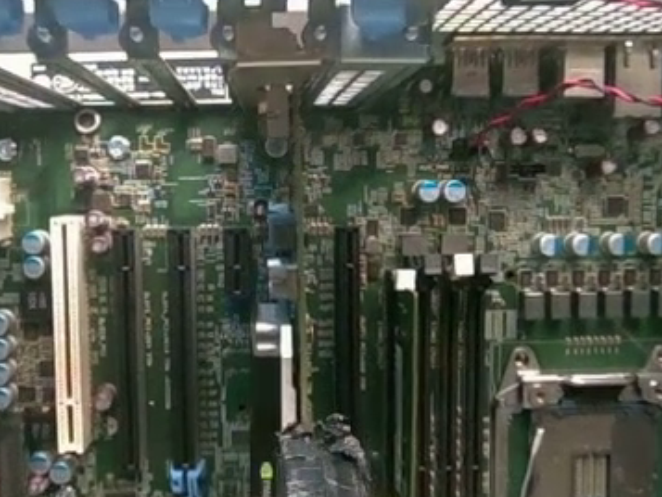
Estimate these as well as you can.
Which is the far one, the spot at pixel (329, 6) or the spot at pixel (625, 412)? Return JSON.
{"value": "spot at pixel (625, 412)"}
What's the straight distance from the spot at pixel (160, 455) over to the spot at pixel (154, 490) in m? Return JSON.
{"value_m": 0.014}
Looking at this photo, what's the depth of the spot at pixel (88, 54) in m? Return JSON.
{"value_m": 0.159}
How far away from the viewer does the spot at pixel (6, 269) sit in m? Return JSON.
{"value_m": 0.264}
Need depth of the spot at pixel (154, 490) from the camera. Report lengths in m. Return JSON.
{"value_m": 0.277}
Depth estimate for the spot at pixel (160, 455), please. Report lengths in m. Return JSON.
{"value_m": 0.276}
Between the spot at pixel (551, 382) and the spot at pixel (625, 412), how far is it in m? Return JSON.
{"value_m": 0.033}
